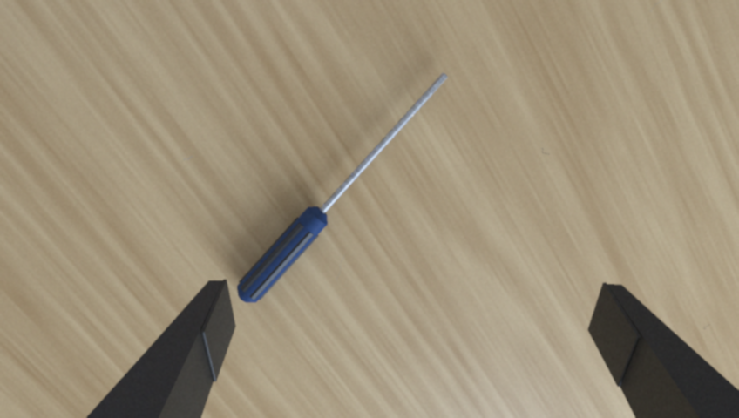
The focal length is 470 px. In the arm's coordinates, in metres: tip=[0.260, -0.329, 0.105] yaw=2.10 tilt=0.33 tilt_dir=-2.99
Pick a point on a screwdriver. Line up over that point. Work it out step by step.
Screwdriver: at (311, 222)
Going straight down, the gripper lands at: (367, 211)
Offset right in the picture: about -0.027 m
Offset up in the picture: about -0.002 m
Picture right, in the arm's axes = (cos(yaw), sin(yaw)) = (cos(2.10), sin(2.10)) = (-0.505, 0.863)
Picture up, in the arm's axes = (-sin(yaw), cos(yaw)) = (-0.863, -0.505)
Move = offset right * picture right + offset up * picture up = -0.027 * (-0.505, 0.863) + (-0.002) * (-0.863, -0.505) = (0.015, -0.022) m
Goal = tip + move = (0.260, -0.329) + (0.015, -0.022) = (0.275, -0.351) m
Distance to move = sqrt(0.015^2 + (-0.022)^2) = 0.027 m
Lined up to begin with (within 0.02 m)? 0.027 >= 0.02, so no
